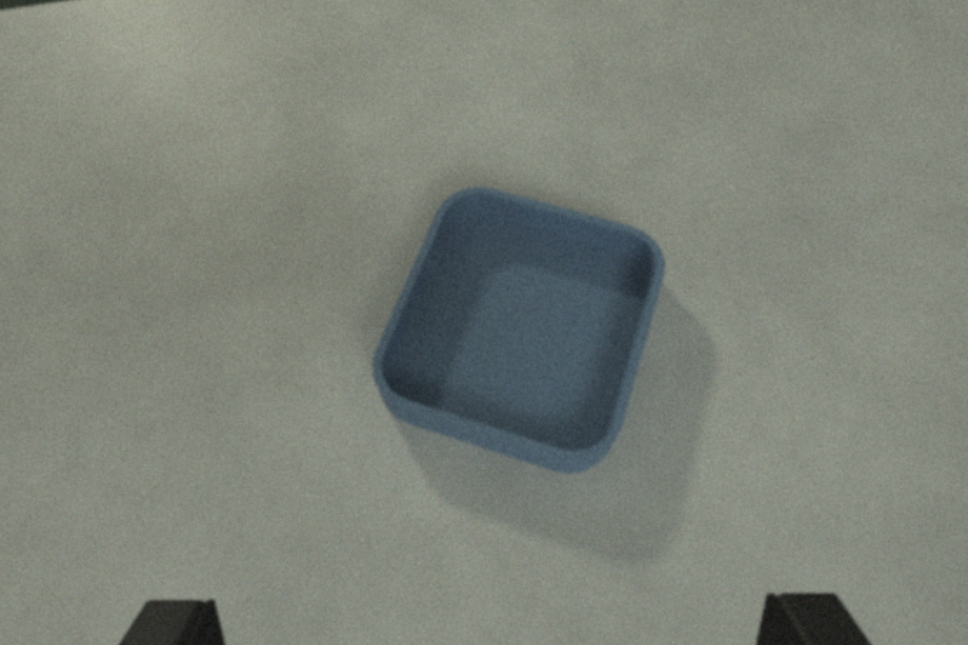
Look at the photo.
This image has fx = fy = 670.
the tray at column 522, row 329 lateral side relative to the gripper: right
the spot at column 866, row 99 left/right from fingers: right: 18.8 cm
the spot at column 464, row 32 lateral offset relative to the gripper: left: 1.1 cm
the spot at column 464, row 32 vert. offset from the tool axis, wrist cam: up: 11.8 cm
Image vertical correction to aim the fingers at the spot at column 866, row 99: up
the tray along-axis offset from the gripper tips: 17.2 cm
